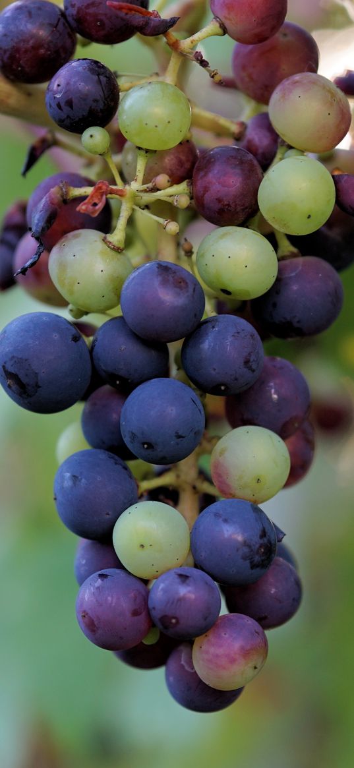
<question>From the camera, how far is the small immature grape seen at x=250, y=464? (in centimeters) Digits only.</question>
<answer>16.6</answer>
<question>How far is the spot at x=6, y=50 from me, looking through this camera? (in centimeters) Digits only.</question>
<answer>17.8</answer>
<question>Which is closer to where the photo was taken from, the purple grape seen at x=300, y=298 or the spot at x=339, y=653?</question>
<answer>purple grape seen at x=300, y=298</answer>
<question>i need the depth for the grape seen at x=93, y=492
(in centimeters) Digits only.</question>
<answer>16.2</answer>
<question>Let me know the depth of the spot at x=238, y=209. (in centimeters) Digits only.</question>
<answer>17.0</answer>
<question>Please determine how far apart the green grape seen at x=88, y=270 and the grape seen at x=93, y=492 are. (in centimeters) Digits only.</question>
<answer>3.4</answer>
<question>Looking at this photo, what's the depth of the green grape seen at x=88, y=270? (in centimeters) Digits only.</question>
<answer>16.7</answer>
